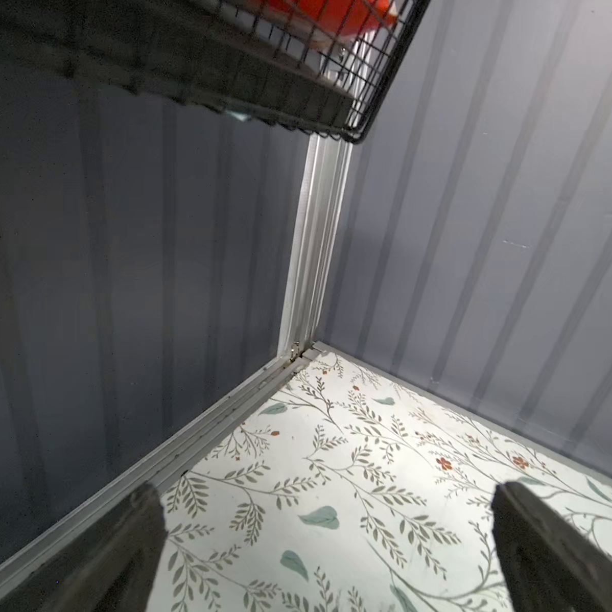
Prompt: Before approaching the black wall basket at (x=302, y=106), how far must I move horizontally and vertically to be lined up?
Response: left: 8 millimetres and up: 92 millimetres

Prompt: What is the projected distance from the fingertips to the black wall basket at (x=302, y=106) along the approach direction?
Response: about 77 millimetres

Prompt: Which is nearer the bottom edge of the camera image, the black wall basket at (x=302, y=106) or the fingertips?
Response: the fingertips

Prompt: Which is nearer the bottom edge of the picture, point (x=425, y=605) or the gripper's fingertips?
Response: point (x=425, y=605)

